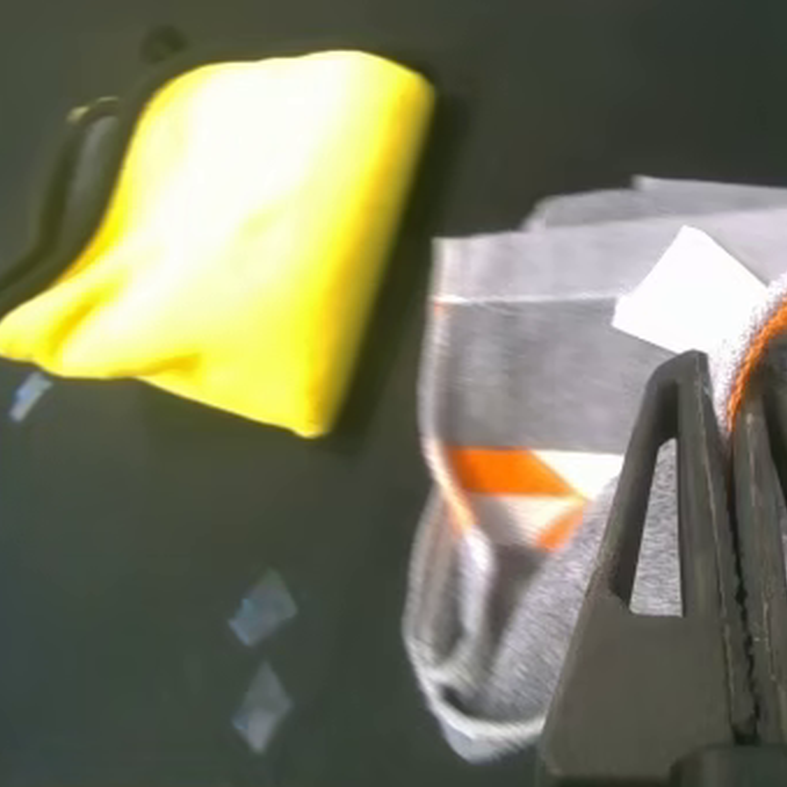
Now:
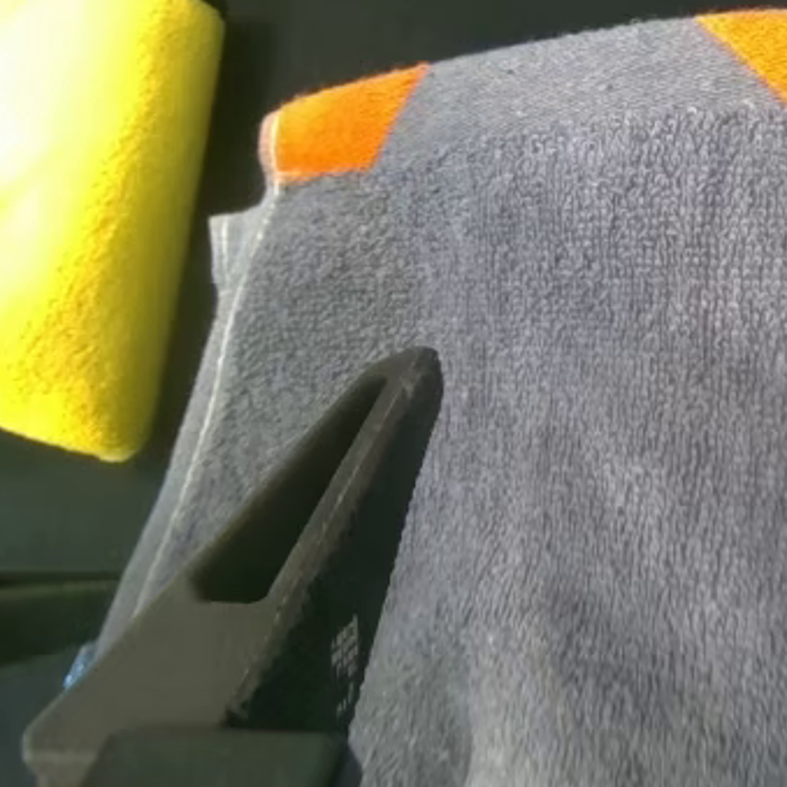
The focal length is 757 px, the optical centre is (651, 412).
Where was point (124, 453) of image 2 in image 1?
[319, 430]
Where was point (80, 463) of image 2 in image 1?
[269, 437]
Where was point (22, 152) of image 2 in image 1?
[278, 183]
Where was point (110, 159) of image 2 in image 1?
[348, 195]
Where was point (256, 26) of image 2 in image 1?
[457, 100]
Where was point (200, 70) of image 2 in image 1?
[418, 132]
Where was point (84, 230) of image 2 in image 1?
[322, 249]
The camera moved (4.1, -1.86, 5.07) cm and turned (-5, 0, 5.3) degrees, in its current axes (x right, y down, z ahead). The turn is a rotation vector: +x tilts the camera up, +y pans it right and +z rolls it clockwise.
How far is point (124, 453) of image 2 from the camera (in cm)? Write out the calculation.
Match in image 1: (319, 430)
Lens distortion: small
Without the rotation = (319, 430) rotated by (5, 0, -5.3) degrees = (319, 395)
Shift in x = 319 − 124 = 195 px
Pixels from centre = 319 − 651 = -332 px
Depth = (focal length × move right − pixels from centre × move ahead) ÷ shift = (757 × 4.1 − (-332) × 5.07) ÷ 195 = (3103.7 − (-1683.24)) ÷ 195 = 4786.94 ÷ 195 = 24.5 cm
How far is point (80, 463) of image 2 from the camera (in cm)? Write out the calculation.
Match in image 1: (269, 437)
Lens distortion: too large to triangulate
Estimated depth ≈ 26.8 cm
